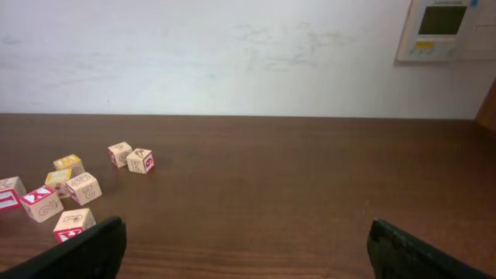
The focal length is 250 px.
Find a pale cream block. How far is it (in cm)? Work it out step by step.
Position in the image: (119, 150)
Opposite edges: (117, 143), (124, 164)
Span in pixels = √((124 − 117)² + (164 − 143)²) = 22 px
Physical span ≈ 3.8 cm
Distance = focal length × physical span ÷ span in pixels = 250 × 3.8 ÷ 22 = 43.2 cm
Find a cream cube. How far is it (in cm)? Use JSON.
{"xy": [76, 220], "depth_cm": 28.6}
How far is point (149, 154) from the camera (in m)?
0.418
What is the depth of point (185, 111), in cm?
63.3
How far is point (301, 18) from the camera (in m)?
0.513
